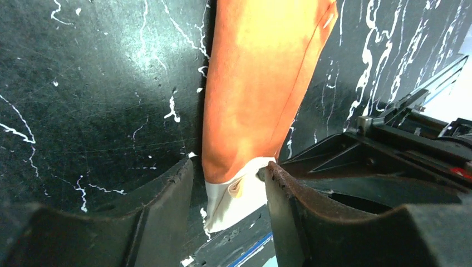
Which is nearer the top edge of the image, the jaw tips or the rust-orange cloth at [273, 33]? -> the rust-orange cloth at [273, 33]
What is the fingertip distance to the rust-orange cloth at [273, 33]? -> 0.082 meters
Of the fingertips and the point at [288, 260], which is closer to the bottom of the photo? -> the point at [288, 260]
